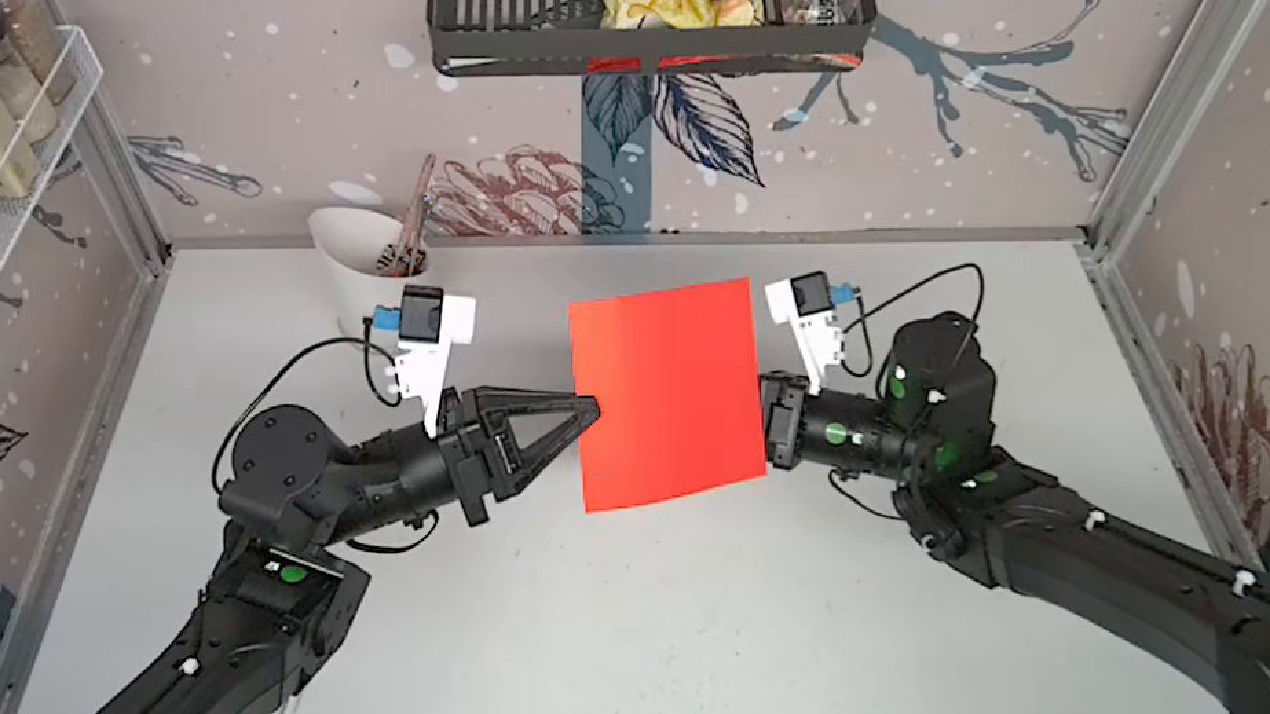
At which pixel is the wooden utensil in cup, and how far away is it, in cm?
(398, 259), 110.9 cm
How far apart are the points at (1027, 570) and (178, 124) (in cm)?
98.5
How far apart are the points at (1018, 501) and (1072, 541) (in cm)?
6.6
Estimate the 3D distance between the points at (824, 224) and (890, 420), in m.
0.607
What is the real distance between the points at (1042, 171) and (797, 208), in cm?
30.2
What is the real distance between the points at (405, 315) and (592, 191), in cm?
65.3
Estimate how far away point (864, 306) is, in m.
0.751
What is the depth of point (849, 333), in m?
0.757
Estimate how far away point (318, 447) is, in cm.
56.8
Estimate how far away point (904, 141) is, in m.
1.207
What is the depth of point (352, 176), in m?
1.216
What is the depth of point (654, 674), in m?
0.897
